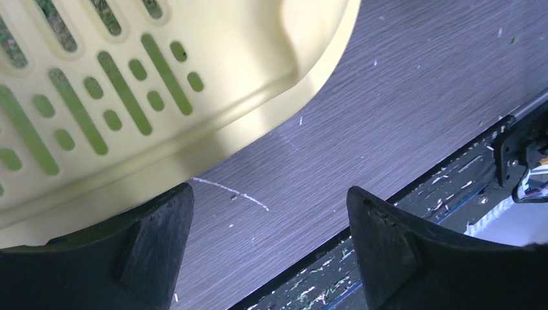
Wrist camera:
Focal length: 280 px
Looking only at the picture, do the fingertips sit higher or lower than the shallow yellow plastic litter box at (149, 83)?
lower
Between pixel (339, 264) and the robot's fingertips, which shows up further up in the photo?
the robot's fingertips
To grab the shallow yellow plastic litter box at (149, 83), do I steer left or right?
left
